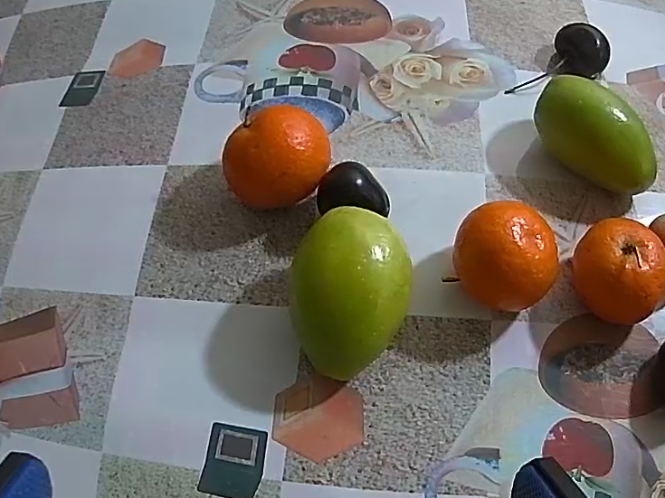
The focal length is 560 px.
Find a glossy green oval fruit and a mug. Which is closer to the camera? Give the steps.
Glossy green oval fruit: at (349, 284), depth ≈ 16.3 cm
Mug: at (314, 76), depth ≈ 24.0 cm
Comparison: 16.3 < 24.0
Closer to the camera: glossy green oval fruit
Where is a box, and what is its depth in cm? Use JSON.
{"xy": [3, 378], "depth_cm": 20.8}
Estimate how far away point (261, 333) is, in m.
0.199
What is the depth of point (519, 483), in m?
0.103
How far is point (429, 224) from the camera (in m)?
0.204
